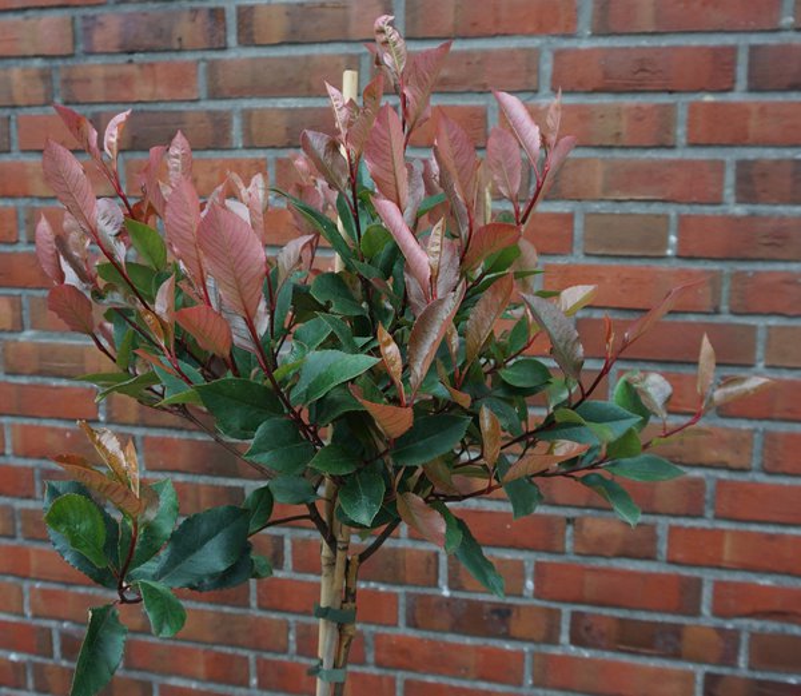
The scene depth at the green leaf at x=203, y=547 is 99.5 centimeters.
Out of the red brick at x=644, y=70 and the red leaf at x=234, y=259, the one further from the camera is the red brick.
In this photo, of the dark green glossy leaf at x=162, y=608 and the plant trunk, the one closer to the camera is the dark green glossy leaf.
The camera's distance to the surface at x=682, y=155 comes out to 153.0 centimeters.
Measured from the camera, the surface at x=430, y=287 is 90.7 centimeters away.
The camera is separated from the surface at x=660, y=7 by 150.1 centimeters.
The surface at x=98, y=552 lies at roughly 93.5 centimeters from the camera.
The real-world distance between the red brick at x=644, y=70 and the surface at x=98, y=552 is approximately 92.4 centimeters.
